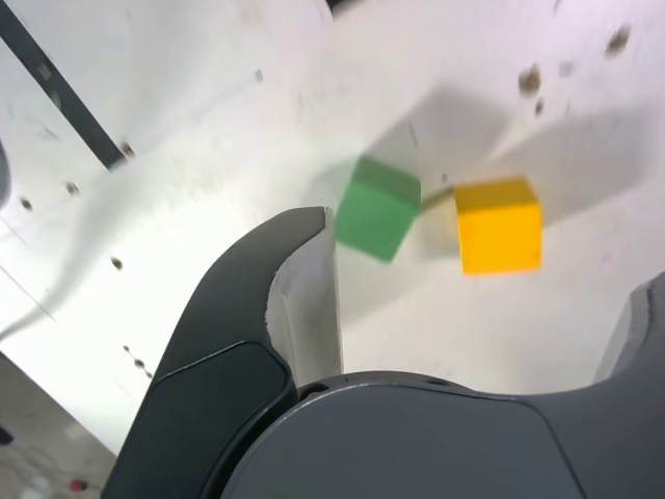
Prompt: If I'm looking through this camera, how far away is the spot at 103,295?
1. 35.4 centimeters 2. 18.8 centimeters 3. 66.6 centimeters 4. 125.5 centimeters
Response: 1.

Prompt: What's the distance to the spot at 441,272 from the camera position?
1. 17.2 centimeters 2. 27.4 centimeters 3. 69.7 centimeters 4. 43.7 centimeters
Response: 2.

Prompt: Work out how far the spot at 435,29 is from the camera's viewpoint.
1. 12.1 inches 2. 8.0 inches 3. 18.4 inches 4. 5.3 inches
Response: 2.

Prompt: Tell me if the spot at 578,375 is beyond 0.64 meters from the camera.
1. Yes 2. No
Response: 2.

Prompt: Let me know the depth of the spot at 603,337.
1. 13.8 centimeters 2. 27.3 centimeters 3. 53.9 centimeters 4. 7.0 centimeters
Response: 2.

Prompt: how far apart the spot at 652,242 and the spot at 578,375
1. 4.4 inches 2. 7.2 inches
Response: 1.

